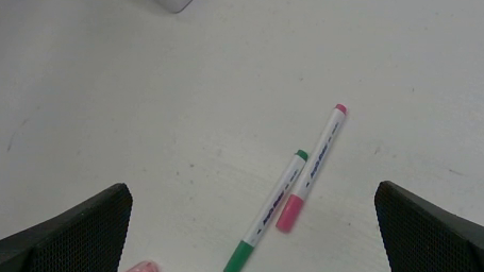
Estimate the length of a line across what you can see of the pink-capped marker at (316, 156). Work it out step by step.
Real span ≈ 12.4 cm
Edges: (280, 230), (343, 105)
Apparent span = √((343 - 280)² + (230 - 105)²) = 140 px
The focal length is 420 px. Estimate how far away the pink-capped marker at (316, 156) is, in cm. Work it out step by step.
Depth = focal length · real span / apparent span = 420 · 12.4 / 140 = 37.2 cm
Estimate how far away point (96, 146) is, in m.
0.44
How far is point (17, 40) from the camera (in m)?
0.54
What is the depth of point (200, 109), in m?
0.42
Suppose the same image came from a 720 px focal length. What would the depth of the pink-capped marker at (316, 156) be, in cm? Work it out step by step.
Depth = focal length · real span / apparent span = 720 · 12.4 / 140 = 63.8 cm
